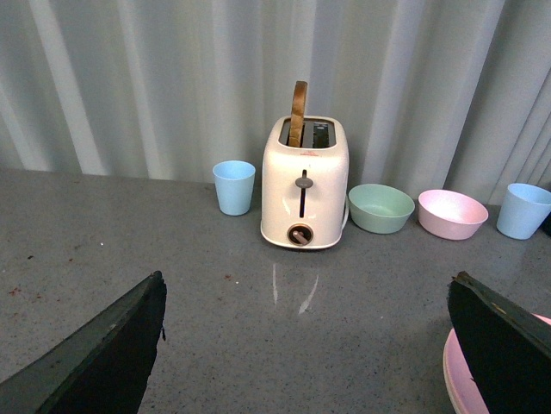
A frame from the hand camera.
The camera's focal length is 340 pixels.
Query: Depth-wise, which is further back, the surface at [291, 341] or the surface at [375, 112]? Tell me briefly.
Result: That's the surface at [375, 112].
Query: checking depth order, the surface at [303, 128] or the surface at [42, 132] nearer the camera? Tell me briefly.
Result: The surface at [303, 128] is closer.
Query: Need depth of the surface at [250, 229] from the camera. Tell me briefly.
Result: Around 62.3 centimeters.
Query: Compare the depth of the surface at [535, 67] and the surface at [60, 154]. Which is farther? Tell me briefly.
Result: The more distant is the surface at [60, 154].
